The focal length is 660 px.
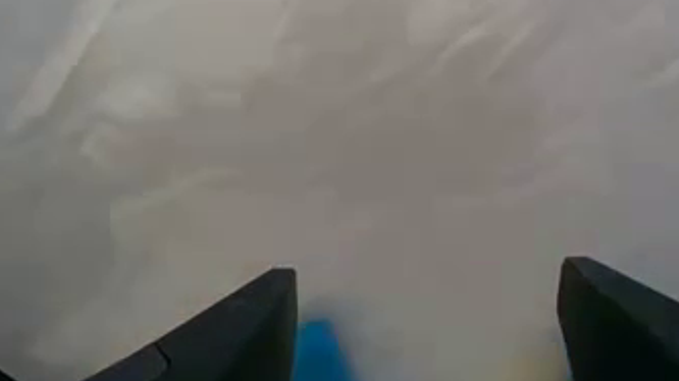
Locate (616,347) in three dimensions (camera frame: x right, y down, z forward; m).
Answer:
(0.036, 0.020, 0.086)

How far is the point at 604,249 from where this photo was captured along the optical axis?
0.607 ft

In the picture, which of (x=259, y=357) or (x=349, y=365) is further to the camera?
(x=349, y=365)

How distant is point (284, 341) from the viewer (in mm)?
92

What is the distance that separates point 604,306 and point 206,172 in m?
0.116

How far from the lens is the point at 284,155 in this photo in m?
0.177

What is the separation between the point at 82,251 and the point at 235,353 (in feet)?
0.413

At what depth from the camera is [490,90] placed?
173 mm

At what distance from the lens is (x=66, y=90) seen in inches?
6.74

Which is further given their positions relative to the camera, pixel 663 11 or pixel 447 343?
pixel 447 343

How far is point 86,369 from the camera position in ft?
0.630

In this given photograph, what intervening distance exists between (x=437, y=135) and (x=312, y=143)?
0.033 m

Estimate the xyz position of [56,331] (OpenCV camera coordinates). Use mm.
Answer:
(-81, 40, 188)

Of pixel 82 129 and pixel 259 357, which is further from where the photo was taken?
pixel 82 129

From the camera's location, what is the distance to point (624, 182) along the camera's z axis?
180 mm

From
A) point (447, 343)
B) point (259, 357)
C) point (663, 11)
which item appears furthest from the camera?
point (447, 343)

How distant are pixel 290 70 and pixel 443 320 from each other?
8.3 cm

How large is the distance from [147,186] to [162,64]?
33 millimetres

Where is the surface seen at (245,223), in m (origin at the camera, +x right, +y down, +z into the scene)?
(-0.026, 0.009, 0.181)

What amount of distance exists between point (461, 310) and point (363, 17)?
0.283ft

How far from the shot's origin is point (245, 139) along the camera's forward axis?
175 millimetres

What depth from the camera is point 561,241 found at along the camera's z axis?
0.604ft

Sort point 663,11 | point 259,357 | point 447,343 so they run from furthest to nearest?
point 447,343
point 663,11
point 259,357
